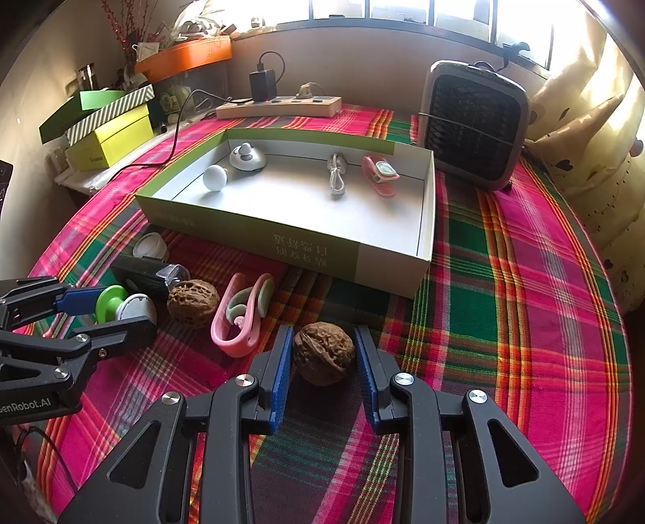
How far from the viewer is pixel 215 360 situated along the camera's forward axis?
0.12m

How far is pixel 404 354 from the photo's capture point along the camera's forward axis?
0.393ft

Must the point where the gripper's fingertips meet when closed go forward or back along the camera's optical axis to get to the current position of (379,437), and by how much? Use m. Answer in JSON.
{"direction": "back", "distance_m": 0.035}

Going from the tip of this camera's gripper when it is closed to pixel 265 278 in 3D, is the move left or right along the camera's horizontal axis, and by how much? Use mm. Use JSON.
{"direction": "left", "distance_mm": 31}

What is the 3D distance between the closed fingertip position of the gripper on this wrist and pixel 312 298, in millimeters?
26

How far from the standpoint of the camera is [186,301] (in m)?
0.11

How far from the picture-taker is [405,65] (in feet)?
1.20

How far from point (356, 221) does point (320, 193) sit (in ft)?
0.16

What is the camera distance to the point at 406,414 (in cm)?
6.5

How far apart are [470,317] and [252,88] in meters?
0.51

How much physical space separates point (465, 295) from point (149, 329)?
0.632 ft

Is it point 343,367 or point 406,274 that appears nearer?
point 343,367

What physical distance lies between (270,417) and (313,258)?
9.5cm

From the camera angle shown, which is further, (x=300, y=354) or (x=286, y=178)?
(x=286, y=178)

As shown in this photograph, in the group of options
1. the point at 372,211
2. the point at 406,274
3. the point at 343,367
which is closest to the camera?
the point at 343,367

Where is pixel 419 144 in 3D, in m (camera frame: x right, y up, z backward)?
(0.110, 0.138, -0.234)

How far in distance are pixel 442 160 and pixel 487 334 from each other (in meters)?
0.19

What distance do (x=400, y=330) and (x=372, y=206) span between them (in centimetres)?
10.7

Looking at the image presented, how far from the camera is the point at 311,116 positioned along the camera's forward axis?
37.6 centimetres

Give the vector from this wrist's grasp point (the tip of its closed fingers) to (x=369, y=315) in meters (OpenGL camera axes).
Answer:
(0.026, 0.011, -0.007)

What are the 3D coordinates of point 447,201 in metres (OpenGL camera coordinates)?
(0.120, 0.065, -0.206)

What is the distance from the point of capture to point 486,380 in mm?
105

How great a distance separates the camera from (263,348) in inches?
4.91

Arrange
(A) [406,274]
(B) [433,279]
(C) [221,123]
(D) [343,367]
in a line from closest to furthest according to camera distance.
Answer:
1. (D) [343,367]
2. (A) [406,274]
3. (B) [433,279]
4. (C) [221,123]

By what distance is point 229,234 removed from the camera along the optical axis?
0.16 meters

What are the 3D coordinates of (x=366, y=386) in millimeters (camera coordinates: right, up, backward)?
(17, -43, -83)

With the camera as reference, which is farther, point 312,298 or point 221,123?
point 221,123
